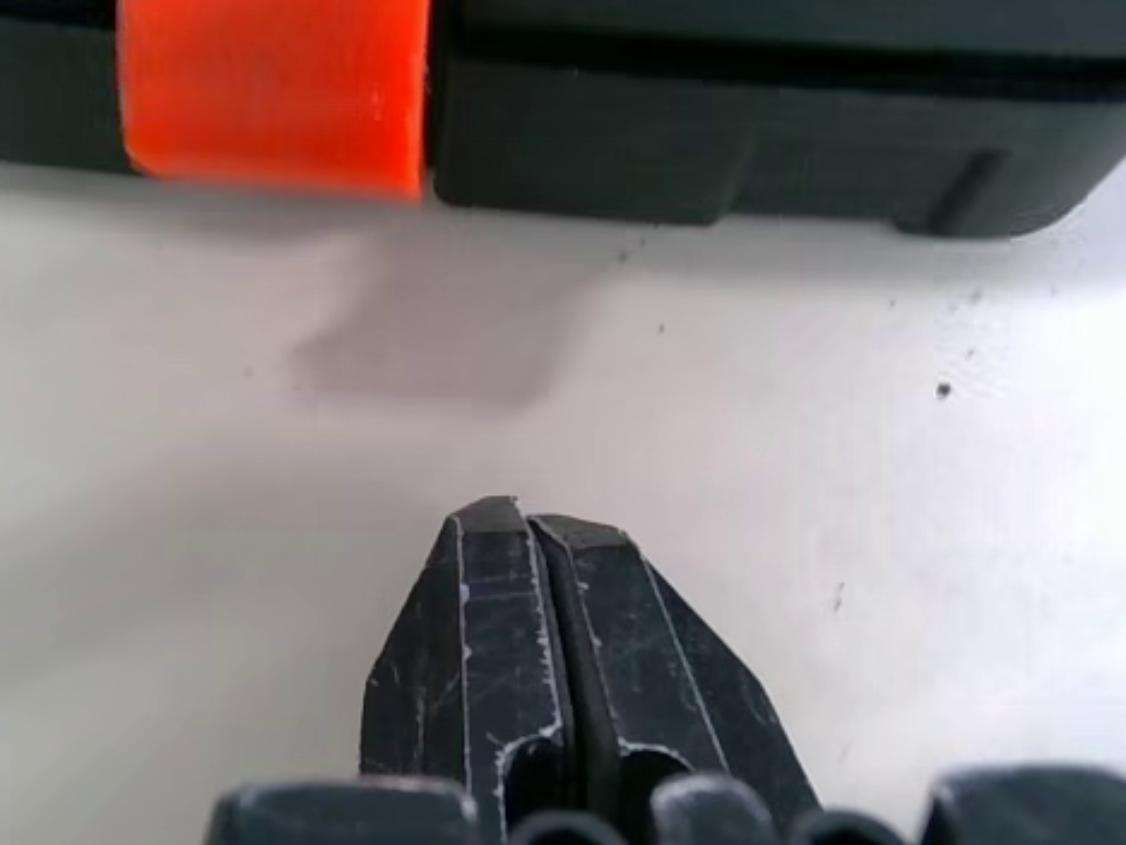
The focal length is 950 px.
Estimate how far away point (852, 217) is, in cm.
12.7
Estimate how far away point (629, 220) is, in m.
0.13
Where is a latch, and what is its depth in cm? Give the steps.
Position in the image: (275, 56)
Endpoints: (119, 68), (424, 68)
Size in the image = 424 - 119 = 305 px
Actual size ≈ 2.8 cm
Depth = focal length · actual size / size in the image = 950 · 2.8 / 305 = 8.7 cm
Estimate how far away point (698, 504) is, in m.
0.12
